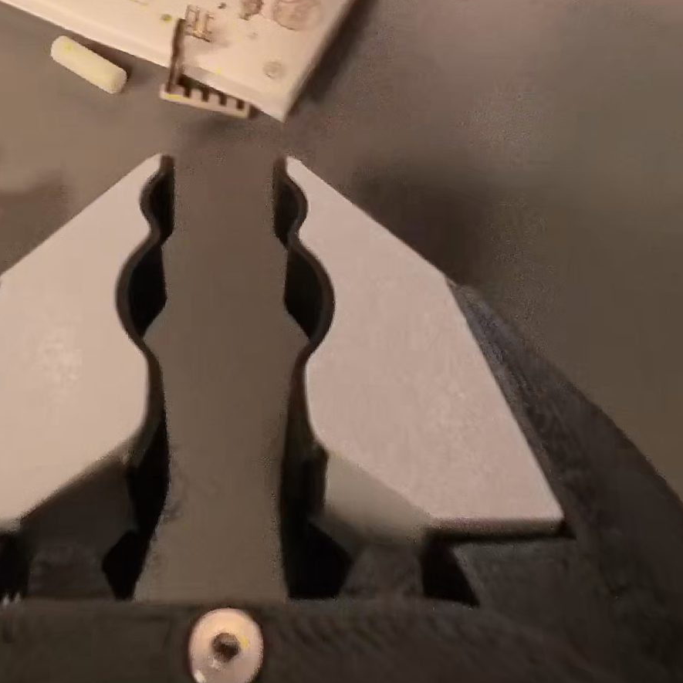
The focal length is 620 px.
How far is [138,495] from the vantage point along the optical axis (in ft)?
0.24

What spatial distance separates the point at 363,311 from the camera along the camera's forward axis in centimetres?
9.3

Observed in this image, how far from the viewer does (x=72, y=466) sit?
0.222 feet

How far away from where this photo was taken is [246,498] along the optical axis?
16.7 cm

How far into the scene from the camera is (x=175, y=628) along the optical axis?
5.5cm

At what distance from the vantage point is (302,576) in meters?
0.17

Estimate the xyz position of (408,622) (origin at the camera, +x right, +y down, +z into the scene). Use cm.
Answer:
(0.4, 2.2, 5.9)

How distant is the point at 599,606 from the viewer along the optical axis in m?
0.07

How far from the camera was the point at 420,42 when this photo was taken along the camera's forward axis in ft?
0.72

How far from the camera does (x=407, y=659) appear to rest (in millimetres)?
57
